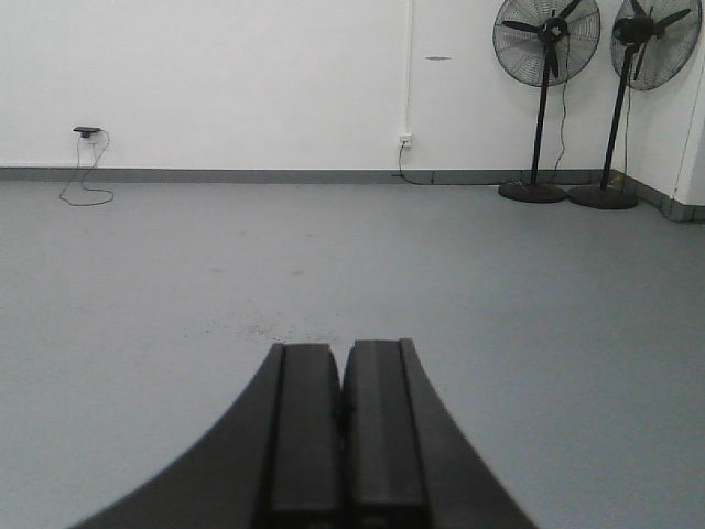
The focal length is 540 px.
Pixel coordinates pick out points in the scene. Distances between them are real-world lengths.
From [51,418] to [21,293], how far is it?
2.896 feet

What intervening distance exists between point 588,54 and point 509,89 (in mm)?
468

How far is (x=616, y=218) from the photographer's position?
294.9cm

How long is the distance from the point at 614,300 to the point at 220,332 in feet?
4.860

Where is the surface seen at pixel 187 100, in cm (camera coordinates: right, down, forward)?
(-98.0, -87.7, 347.1)

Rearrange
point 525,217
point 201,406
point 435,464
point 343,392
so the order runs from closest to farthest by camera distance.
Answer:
1. point 435,464
2. point 343,392
3. point 201,406
4. point 525,217

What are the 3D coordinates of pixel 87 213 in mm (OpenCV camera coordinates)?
(-1434, -143, 3081)

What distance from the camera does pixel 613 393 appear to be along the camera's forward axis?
5.172 feet

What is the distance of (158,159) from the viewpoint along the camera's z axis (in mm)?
3614

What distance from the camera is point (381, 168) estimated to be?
3.599 m

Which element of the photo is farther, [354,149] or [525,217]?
[354,149]

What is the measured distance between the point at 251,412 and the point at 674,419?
1706 mm

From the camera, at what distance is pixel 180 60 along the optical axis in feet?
11.092

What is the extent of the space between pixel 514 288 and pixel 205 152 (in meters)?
2.256

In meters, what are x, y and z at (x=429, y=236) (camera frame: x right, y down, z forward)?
(0.437, -0.011, 2.723)

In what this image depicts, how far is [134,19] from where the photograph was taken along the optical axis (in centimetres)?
329.9

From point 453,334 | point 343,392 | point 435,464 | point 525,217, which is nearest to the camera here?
point 435,464

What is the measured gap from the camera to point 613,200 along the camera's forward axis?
10.340ft

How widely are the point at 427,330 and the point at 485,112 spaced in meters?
2.007

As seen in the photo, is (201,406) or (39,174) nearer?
(201,406)

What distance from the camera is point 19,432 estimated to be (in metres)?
1.437

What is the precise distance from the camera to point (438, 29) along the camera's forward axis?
3284 mm
